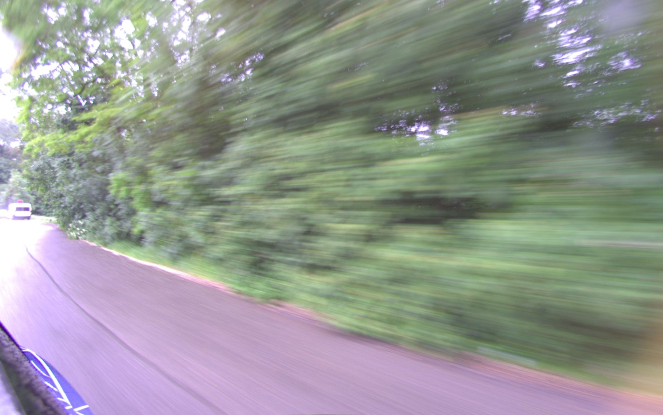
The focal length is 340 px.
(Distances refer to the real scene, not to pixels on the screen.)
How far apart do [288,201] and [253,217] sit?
163 cm

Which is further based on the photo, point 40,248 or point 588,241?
point 40,248

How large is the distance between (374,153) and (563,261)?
231cm

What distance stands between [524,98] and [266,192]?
3.22 meters

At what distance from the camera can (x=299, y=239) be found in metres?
4.74

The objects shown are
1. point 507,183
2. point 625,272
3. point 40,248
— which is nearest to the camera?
point 625,272

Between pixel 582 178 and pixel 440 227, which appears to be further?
pixel 440 227

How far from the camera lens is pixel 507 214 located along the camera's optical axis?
429 cm

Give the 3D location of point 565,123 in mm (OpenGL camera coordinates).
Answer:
(3237, 1089, -4667)

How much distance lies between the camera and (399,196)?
11.6 feet

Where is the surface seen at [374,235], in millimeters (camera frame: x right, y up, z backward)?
(540, -314, -3850)

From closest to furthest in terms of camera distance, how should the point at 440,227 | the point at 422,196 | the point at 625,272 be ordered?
1. the point at 625,272
2. the point at 422,196
3. the point at 440,227

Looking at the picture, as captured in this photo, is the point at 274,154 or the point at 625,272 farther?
the point at 274,154

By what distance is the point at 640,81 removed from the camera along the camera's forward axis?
3019mm

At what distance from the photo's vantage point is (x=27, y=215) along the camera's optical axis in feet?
172

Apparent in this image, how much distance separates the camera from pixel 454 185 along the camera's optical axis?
10.2ft

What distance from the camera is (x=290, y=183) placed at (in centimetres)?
481

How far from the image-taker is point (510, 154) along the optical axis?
3110 mm

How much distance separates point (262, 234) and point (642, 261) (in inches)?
173

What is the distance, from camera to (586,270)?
8.90ft

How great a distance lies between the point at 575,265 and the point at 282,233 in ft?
11.0

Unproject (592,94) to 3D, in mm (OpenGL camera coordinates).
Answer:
(2310, 941, -2995)

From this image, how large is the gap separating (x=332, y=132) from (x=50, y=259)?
11.7m
